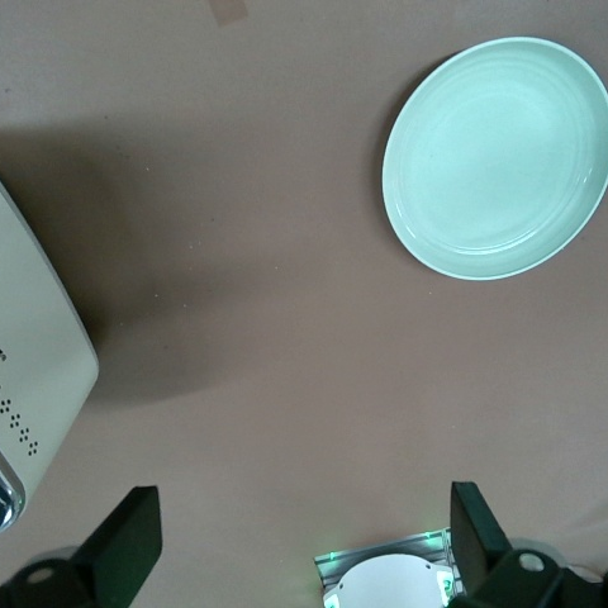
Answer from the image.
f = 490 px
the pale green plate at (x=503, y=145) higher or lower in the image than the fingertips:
Higher.
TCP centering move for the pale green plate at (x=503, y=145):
14.8 centimeters right, 17.8 centimeters up.
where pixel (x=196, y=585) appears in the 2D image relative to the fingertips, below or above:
Below.
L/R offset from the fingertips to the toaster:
21.9 centimeters left.
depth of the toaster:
34.1 centimeters.
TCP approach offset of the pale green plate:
26.5 centimeters.
